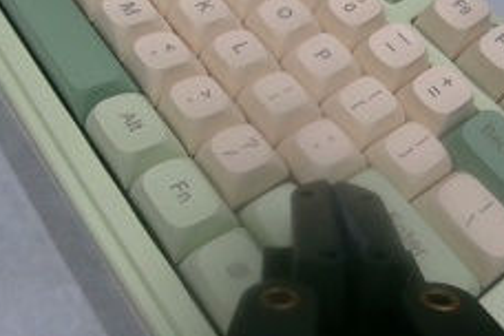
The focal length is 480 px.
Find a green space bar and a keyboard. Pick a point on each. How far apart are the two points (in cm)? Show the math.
Green space bar: pixel (82, 67), depth: about 12.5 cm
Keyboard: pixel (222, 74), depth: about 13.2 cm
Difference in the image plane: about 3.5 cm
Depth difference = 13.2 - 12.5 = 0.7 cm
Total distance = sqrt(difference in the image plane^2 + depth difference^2) = sqrt(3.5^2 + 0.7^2) = 3.6 cm
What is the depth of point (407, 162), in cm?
12.3
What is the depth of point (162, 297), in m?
0.11
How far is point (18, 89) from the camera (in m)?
0.13
